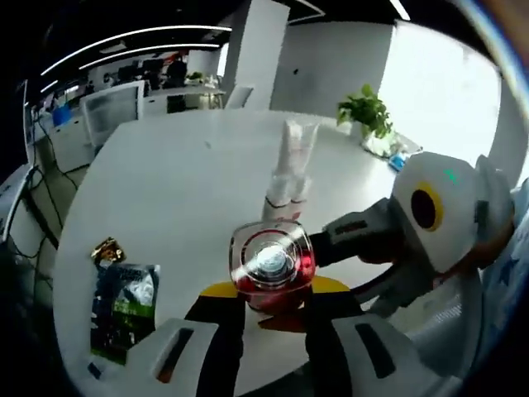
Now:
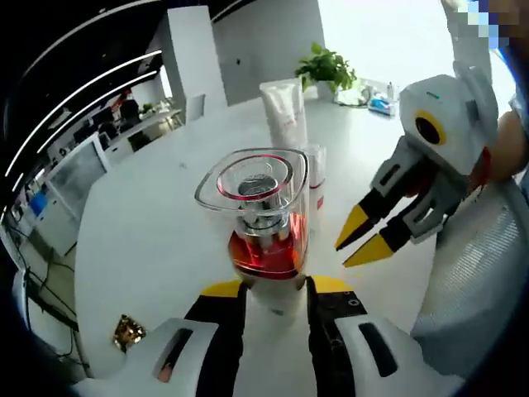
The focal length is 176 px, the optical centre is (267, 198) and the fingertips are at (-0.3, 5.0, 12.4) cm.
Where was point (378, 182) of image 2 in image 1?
[333, 227]
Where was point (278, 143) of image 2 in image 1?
[282, 162]
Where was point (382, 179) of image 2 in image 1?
[338, 227]
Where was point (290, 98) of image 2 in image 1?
[305, 133]
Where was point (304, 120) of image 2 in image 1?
[309, 153]
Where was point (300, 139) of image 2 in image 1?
[300, 164]
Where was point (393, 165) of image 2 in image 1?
[359, 219]
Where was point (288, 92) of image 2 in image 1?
[305, 129]
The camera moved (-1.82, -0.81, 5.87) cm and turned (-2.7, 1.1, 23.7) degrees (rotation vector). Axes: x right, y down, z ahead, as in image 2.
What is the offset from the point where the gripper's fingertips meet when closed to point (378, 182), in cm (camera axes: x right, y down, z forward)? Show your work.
Match in image 1: (333, 227)
Lens distortion: too large to triangulate
Estimated depth: about 13.8 cm
Right of the camera: about 10.2 cm
Down from the camera: about -1.5 cm
Offset = (right, down, depth) - fingertips = (10.2, -1.5, 13.8) - (-0.3, 5.0, 12.4) = (10.5, -6.5, 1.4) cm
Is that point where the fingertips would close? no
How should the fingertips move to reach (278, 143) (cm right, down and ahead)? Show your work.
Match in image 1: (282, 162)
Lens distortion: small
Corrected for the turn = (282, 162) rotated by (2.7, -1.1, -23.7) degrees = (261, 151)
Shift in x = 261 - 278 = -17 px
Pixels from centre = 261 - 267 = -6 px
Depth = (focal length * move right - pixels from centre * move ahead) / shift = (176 * (-1.82) - (-6) * 5.87) / (-17) = (-320.32 - (-35.22)) / (-17) = -285.1 / (-17) = 16.8 cm
Right of the camera: about 1.0 cm
Down from the camera: about -5.4 cm
Offset = (right, down, depth) - fingertips = (1.0, -5.4, 16.8) - (-0.3, 5.0, 12.4) = (1.3, -10.4, 4.4) cm
Is that point where the fingertips would close? no
